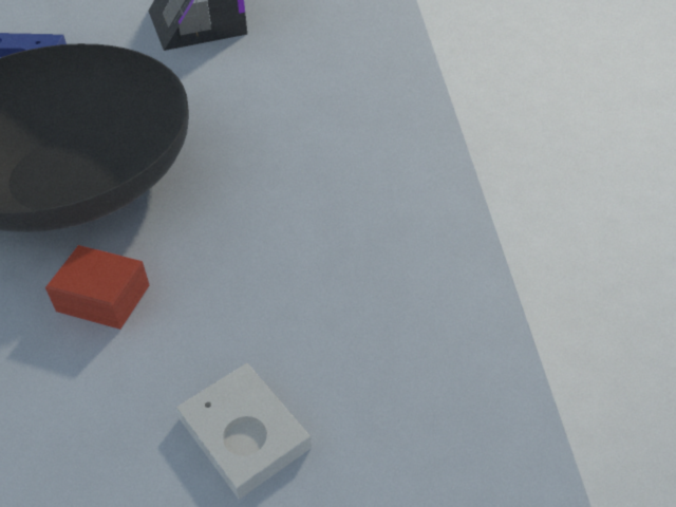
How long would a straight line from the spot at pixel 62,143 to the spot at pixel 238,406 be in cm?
34.9
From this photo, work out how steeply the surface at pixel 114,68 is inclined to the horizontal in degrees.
64
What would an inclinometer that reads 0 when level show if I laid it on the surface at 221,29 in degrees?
90
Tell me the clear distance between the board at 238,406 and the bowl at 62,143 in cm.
16.9
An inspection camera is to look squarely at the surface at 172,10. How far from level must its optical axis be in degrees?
39
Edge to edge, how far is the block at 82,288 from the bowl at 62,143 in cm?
1.7
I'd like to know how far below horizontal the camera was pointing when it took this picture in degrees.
47
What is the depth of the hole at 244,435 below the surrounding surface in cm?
0.6
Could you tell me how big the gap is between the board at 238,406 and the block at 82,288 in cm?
9.1
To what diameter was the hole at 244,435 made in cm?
2.8
